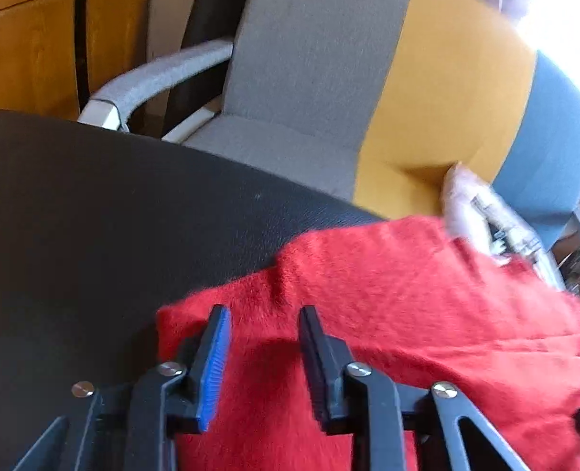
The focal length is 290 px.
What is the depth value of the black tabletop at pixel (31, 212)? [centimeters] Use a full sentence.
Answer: In camera coordinates, the black tabletop at pixel (31, 212) has a depth of 17.2 cm.
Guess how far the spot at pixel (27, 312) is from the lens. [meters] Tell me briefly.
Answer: The spot at pixel (27, 312) sits 0.125 m from the camera.
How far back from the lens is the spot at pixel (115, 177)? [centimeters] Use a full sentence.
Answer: The spot at pixel (115, 177) is at a depth of 21.9 cm.
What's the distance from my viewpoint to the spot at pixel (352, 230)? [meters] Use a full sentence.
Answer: Relative to the camera, the spot at pixel (352, 230) sits at a depth of 0.220 m.
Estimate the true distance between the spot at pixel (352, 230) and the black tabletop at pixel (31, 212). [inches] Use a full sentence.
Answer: The vector from the spot at pixel (352, 230) to the black tabletop at pixel (31, 212) has a length of 10.4 in.
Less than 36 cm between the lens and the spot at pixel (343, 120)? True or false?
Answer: False
